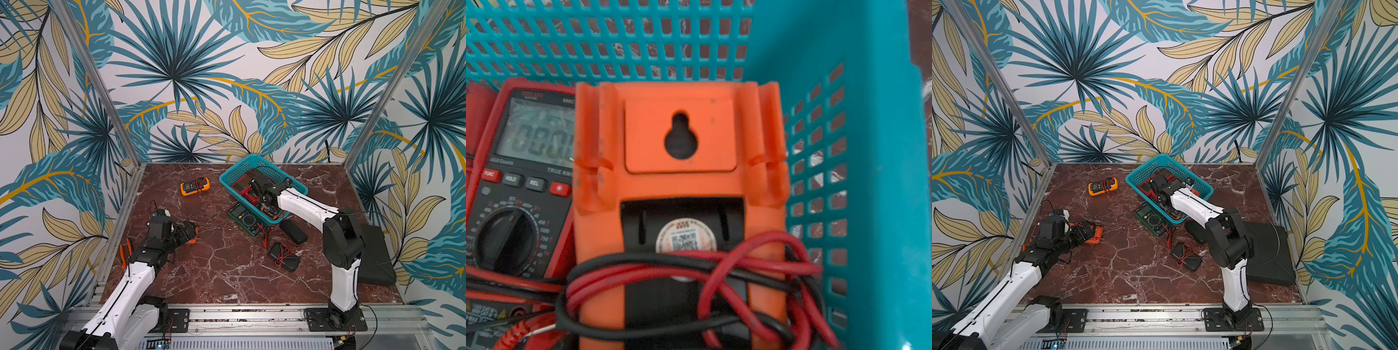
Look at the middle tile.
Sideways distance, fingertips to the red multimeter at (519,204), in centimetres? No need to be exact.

10 cm to the left.

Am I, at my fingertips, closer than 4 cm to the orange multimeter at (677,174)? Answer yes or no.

No.

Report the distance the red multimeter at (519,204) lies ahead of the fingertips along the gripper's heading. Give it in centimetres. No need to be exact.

About 7 cm.

